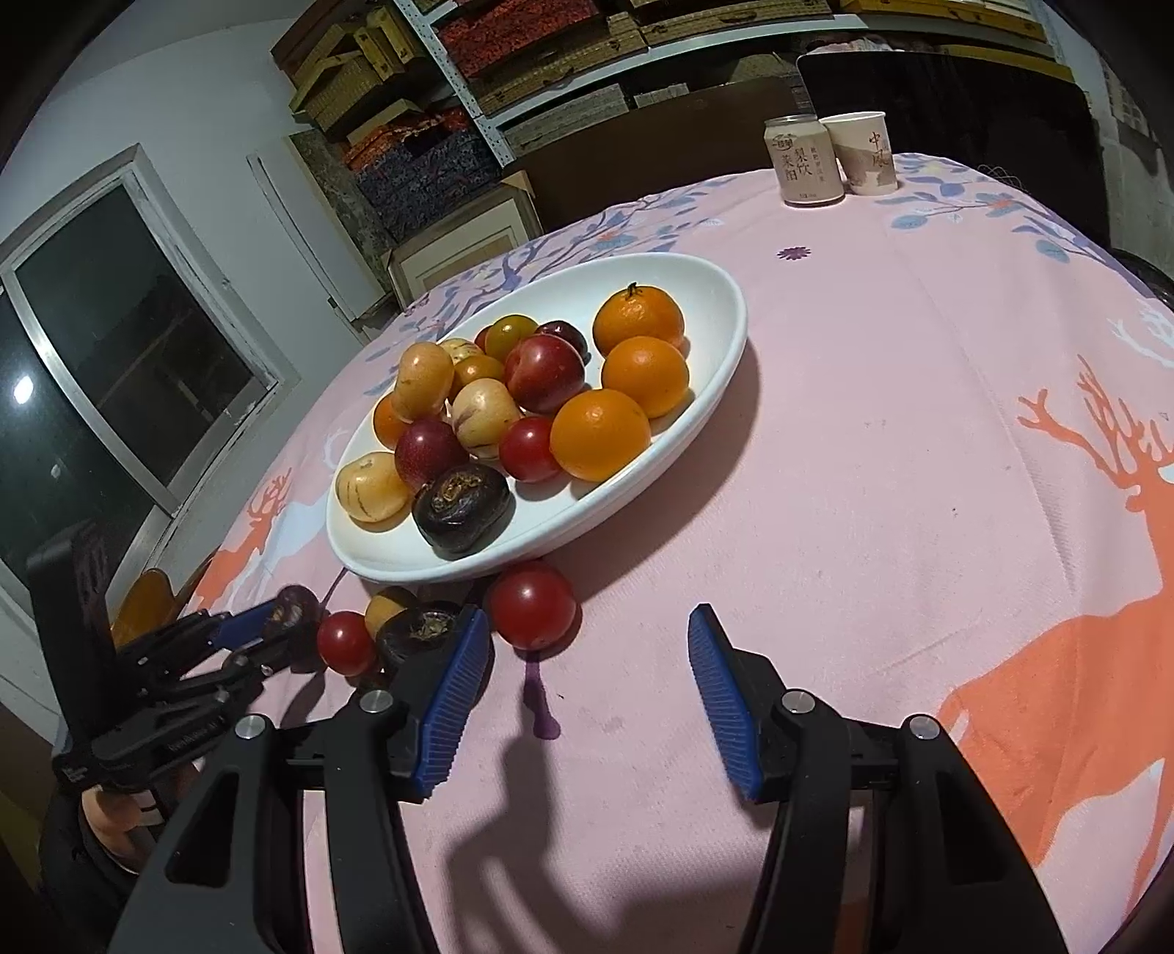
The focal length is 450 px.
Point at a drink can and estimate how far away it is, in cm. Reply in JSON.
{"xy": [802, 158], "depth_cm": 28.7}
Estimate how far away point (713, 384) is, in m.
0.147
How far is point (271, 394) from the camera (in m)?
1.168
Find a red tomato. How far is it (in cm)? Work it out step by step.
Pixel: (533, 606)
Opposite edges: (500, 573), (564, 638)
Span in pixels = sqrt((564 - 500)^2 + (638 - 573)^2) = 91 px
Actual span ≈ 3.1 cm
Depth = focal length * actual span / span in pixels = 450 * 3.1 / 91 = 15.3 cm
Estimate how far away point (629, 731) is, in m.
0.121
